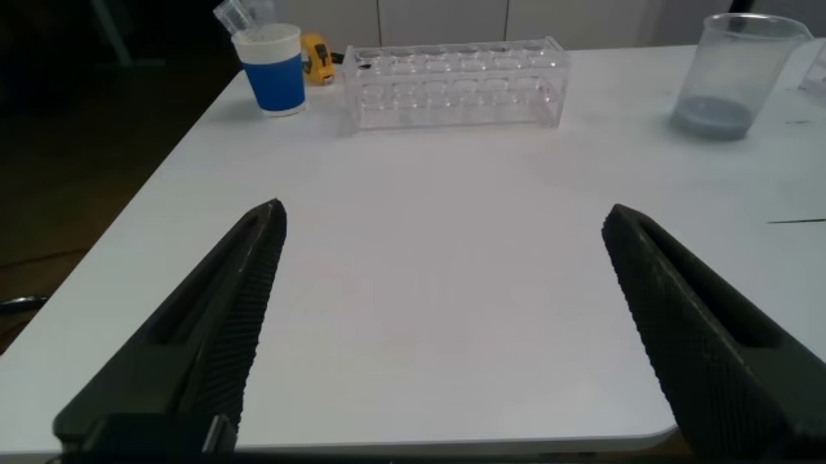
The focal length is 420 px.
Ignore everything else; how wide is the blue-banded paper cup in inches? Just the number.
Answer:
2.5
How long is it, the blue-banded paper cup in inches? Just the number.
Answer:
4.2
